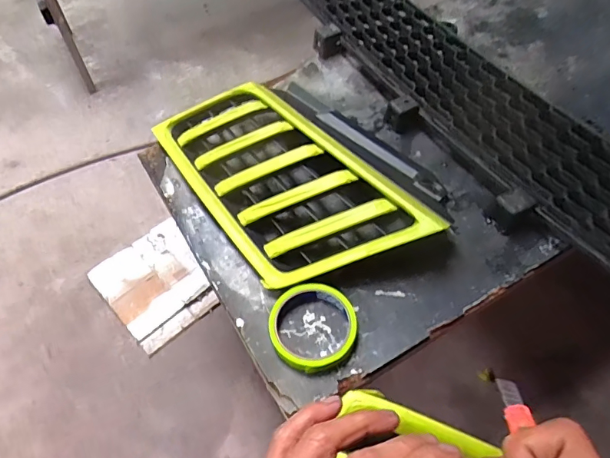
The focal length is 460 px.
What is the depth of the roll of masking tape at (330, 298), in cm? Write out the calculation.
Endpoints: (311, 283), (311, 374)
Real span ≈ 9.9 cm
Span in pixels = 374 - 283 = 91 px
Distance from the camera = focal length * real span / span in pixels = 460 * 9.9 / 91 = 50.0 cm
